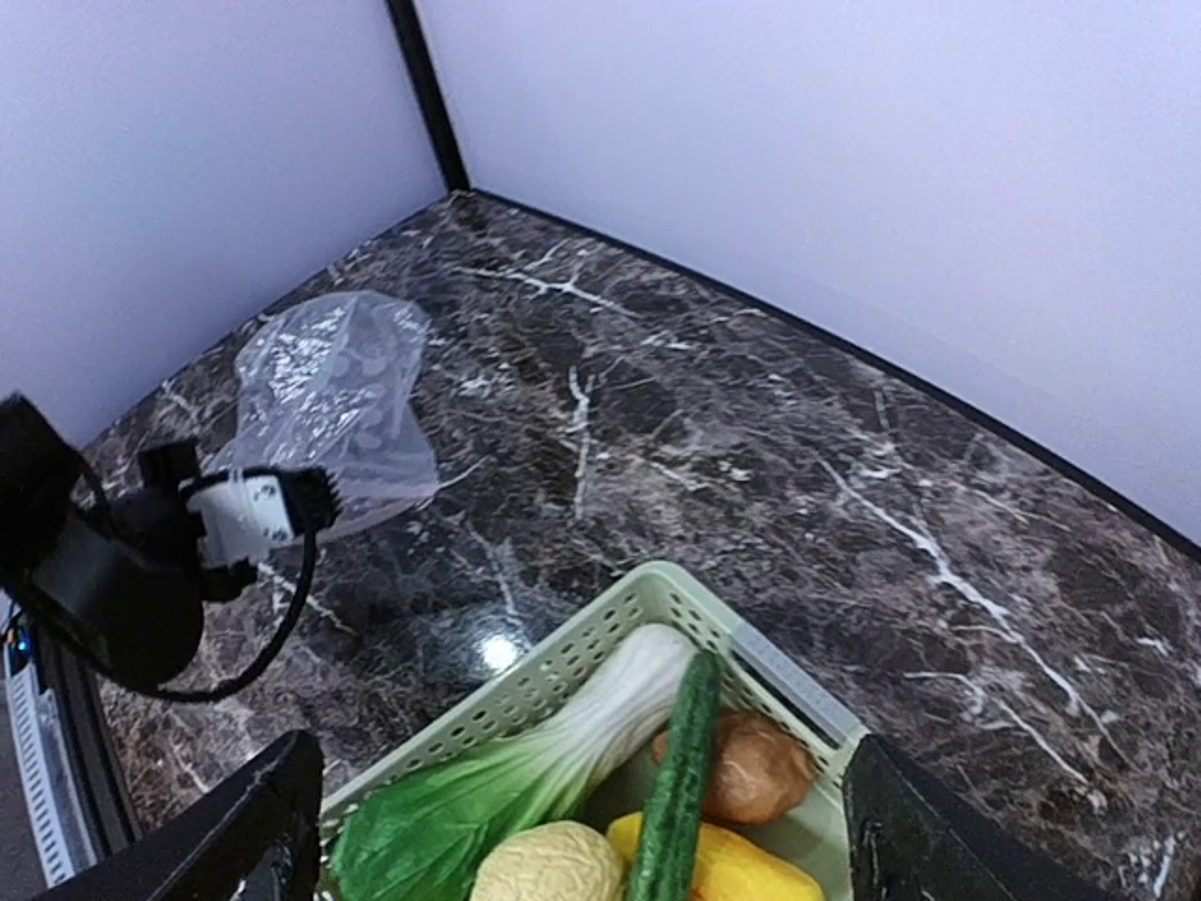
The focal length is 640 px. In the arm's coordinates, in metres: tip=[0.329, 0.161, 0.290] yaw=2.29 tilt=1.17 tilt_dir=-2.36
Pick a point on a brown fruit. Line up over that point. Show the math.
Brown fruit: pixel (764, 770)
Going straight down, the gripper lands at: (658, 866)
Gap right in the picture ≈ 0.053 m
Gap up in the picture ≈ 0.045 m
Picture right, in the arm's axes = (cos(yaw), sin(yaw)) = (cos(2.29), sin(2.29)) = (-0.659, 0.752)
Picture up, in the arm's axes = (-sin(yaw), cos(yaw)) = (-0.752, -0.659)
Move = gap right · picture right + gap up · picture up = 0.053 · (-0.659, 0.752) + 0.045 · (-0.752, -0.659) = (-0.069, 0.010) m
Target = tip + move = (0.329, 0.161) + (-0.069, 0.010) = (0.260, 0.171) m
Length of the move = √((-0.069)² + 0.010²) = 0.070 m
Lined up already (within 0.02 m)? 0.070 ≥ 0.02, so no
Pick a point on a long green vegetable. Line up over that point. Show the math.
Long green vegetable: pixel (665, 862)
Going straight down, the gripper lands at: (658, 866)
Gap right in the picture ≈ 0.003 m
Gap up in the picture ≈ 0.002 m
Picture right, in the arm's axes = (cos(yaw), sin(yaw)) = (cos(2.29), sin(2.29)) = (-0.659, 0.752)
Picture up, in the arm's axes = (-sin(yaw), cos(yaw)) = (-0.752, -0.659)
Move = gap right · picture right + gap up · picture up = 0.003 · (-0.659, 0.752) + 0.002 · (-0.752, -0.659) = (-0.003, 0.001) m
Target = tip + move = (0.329, 0.161) + (-0.003, 0.001) = (0.326, 0.162) m
Length of the move = √((-0.003)² + 0.001²) = 0.003 m
Lined up already (within 0.02 m)? 0.003 < 0.02, so yes
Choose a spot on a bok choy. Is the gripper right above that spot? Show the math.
Bok choy: pixel (419, 839)
Going straight down, the gripper lands at: (658, 866)
Gap right in the picture ≈ -0.116 m
Gap up in the picture ≈ 0.012 m
Picture right, in the arm's axes = (cos(yaw), sin(yaw)) = (cos(2.29), sin(2.29)) = (-0.659, 0.752)
Picture up, in the arm's axes = (-sin(yaw), cos(yaw)) = (-0.752, -0.659)
Move = gap right · picture right + gap up · picture up = -0.116 · (-0.659, 0.752) + 0.012 · (-0.752, -0.659) = (0.067, -0.095) m
Target = tip + move = (0.329, 0.161) + (0.067, -0.095) = (0.396, 0.066) m
Length of the move = √(0.067² + (-0.095)²) = 0.116 m
Lined up (within 0.02 m)? 0.116 ≥ 0.02, so no
